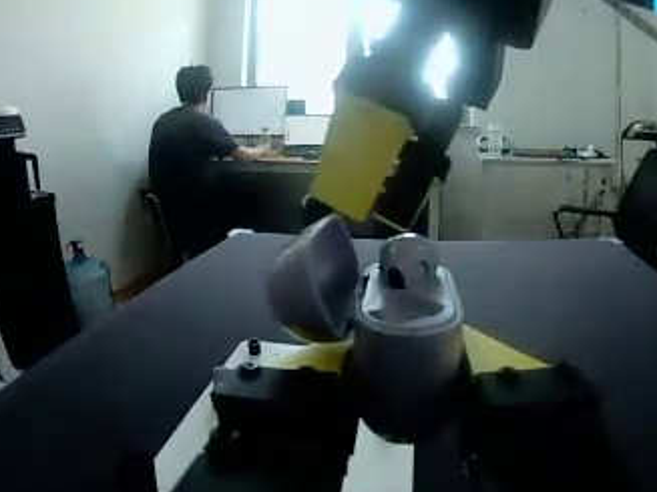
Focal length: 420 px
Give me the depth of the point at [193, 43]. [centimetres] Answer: 271.8 cm
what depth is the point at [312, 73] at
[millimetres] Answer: 2859 mm
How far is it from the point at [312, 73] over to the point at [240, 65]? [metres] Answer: 0.569 m
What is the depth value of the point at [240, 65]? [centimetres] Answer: 291.6 cm
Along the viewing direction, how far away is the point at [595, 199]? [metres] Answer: 2.189 m
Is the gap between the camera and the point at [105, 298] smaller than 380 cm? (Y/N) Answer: Y
